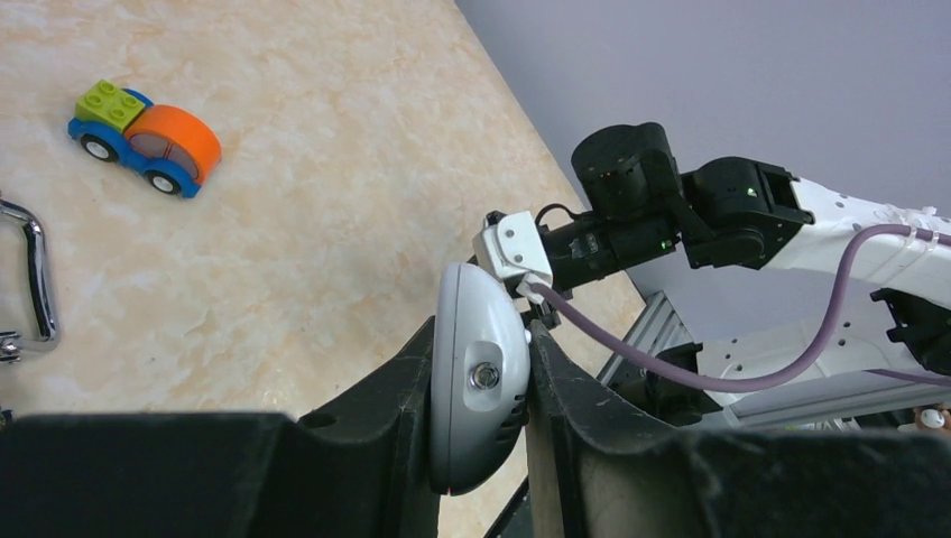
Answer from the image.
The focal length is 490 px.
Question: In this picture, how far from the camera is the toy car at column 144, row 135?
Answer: The toy car at column 144, row 135 sits 36.7 cm from the camera.

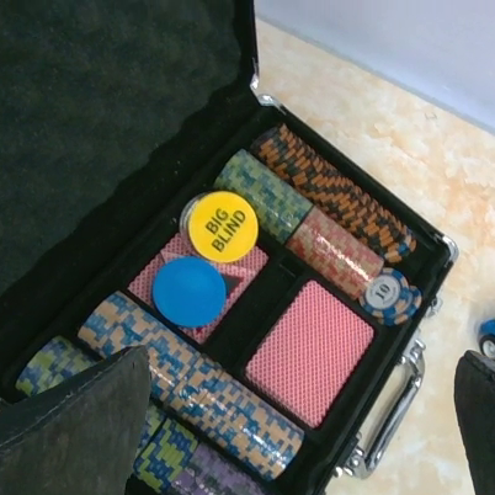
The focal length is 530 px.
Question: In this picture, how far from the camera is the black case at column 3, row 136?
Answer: The black case at column 3, row 136 sits 26.1 cm from the camera.

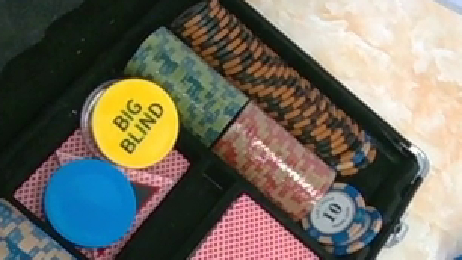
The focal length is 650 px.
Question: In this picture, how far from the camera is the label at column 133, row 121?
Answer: The label at column 133, row 121 sits 36.8 cm from the camera.

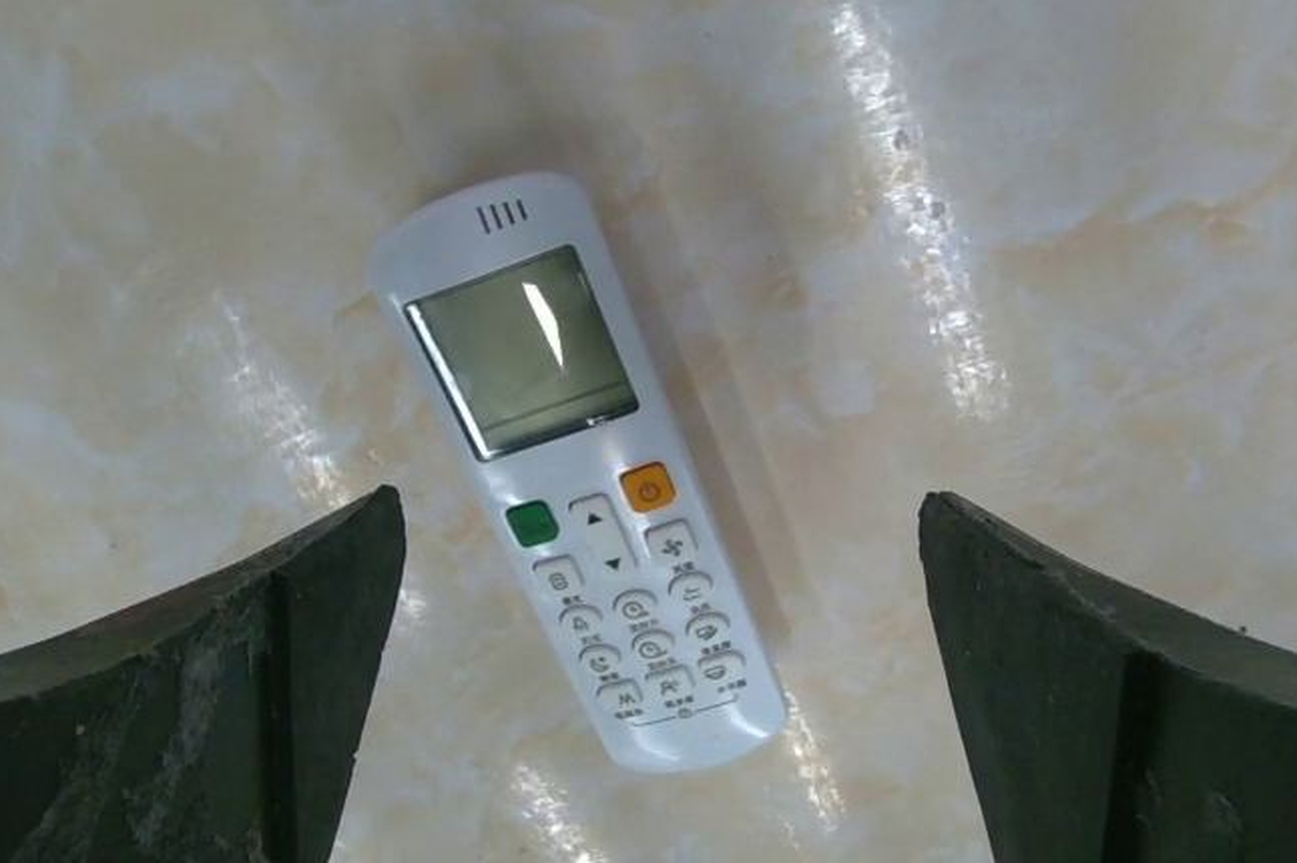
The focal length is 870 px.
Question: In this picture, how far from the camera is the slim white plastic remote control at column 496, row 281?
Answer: The slim white plastic remote control at column 496, row 281 sits 16.7 cm from the camera.

